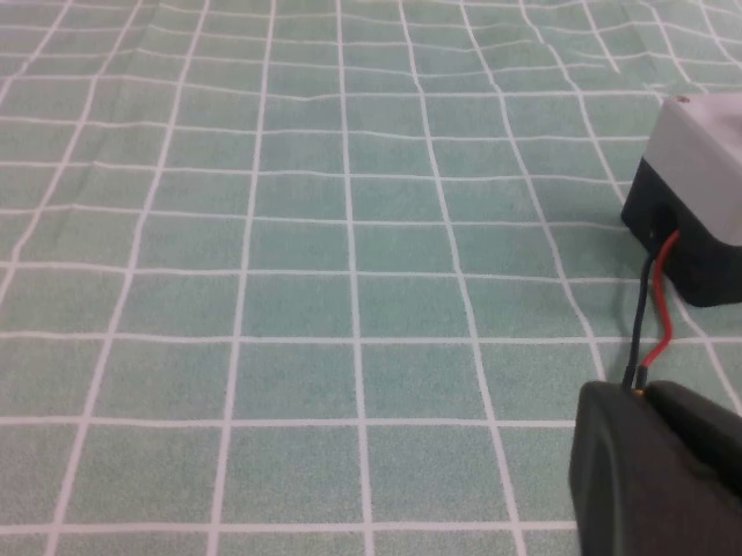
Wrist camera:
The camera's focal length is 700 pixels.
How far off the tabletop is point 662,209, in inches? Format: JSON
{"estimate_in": 0.9}
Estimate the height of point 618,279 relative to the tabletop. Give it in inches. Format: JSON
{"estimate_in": 0.0}
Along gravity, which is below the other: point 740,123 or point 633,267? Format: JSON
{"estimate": "point 633,267"}
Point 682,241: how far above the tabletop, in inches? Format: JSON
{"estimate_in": 0.8}
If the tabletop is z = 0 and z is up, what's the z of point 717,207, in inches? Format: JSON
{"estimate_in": 1.8}
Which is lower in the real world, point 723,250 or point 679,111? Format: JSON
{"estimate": "point 723,250"}
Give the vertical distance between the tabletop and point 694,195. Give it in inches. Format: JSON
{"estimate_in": 1.7}
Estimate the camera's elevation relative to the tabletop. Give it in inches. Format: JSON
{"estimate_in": 8.4}
